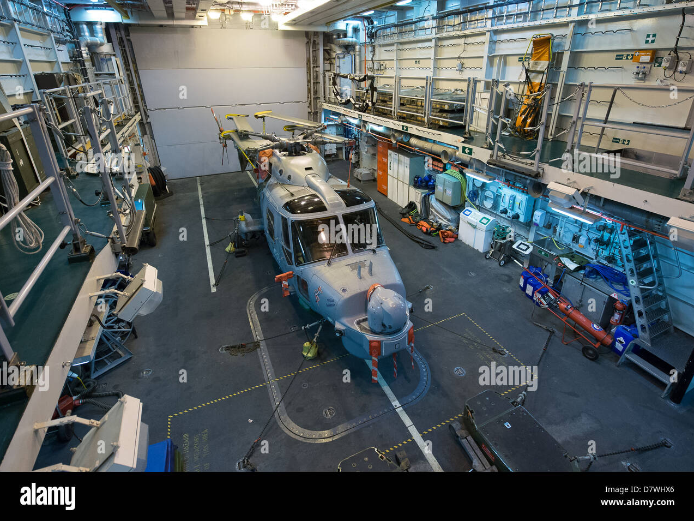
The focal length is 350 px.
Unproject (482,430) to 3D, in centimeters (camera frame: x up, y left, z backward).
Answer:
(-250, -198, -517)

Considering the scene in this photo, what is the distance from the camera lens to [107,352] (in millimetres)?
7325

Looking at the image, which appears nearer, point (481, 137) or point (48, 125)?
point (48, 125)

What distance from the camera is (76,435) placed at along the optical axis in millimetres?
5704

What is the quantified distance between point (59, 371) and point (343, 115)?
17.1 m

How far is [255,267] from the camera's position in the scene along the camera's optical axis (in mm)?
10706

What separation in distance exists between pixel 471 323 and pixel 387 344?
3267 mm

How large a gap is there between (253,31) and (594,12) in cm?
1536

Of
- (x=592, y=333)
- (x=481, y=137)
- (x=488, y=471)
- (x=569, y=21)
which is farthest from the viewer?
(x=481, y=137)

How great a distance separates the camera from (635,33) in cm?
776

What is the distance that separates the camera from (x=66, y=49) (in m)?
13.2

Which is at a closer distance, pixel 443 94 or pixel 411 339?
pixel 411 339

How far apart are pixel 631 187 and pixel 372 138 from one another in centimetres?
1251

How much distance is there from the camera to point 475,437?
212 inches

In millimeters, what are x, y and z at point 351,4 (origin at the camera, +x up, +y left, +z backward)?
(8785, -153, -12103)

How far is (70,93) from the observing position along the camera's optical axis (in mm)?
5306

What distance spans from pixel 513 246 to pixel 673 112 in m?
4.32

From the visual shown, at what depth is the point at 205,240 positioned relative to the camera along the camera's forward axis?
1230 centimetres

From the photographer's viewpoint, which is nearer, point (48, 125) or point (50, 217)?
point (48, 125)

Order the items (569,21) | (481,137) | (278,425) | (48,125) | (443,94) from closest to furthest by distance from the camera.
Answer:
(48,125)
(278,425)
(569,21)
(481,137)
(443,94)

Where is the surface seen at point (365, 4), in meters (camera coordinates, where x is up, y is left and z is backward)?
(8.72, -0.64, -12.04)

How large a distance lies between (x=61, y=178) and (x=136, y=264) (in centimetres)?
800

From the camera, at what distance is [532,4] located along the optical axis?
9886 mm
